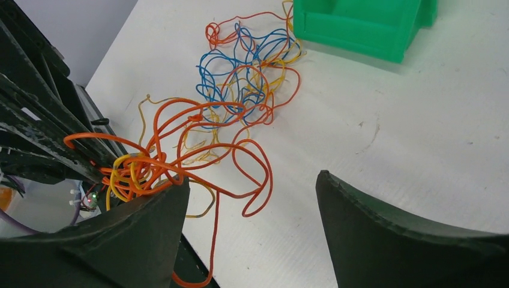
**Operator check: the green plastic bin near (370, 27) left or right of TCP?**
Right

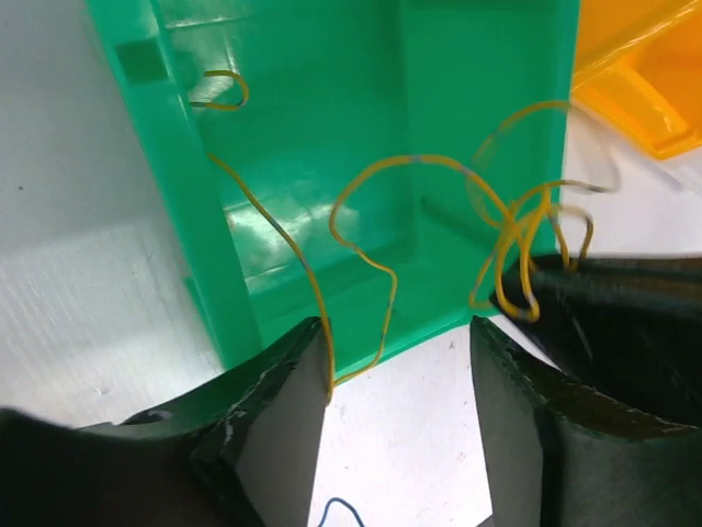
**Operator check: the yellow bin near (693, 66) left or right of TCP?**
Right

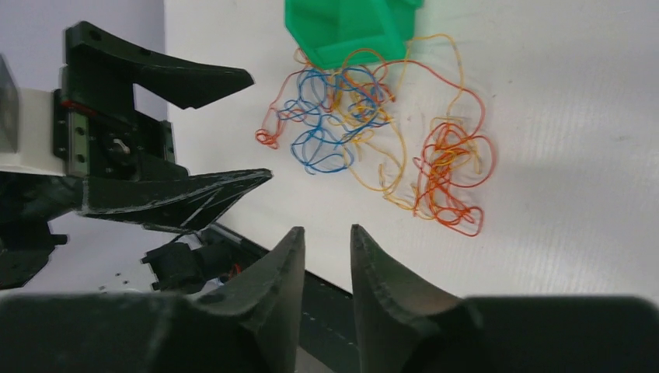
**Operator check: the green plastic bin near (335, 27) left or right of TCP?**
Right

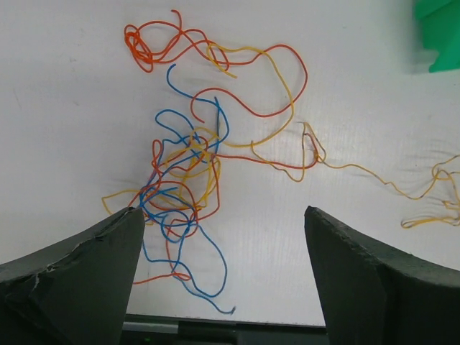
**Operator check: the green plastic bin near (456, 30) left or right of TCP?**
Right

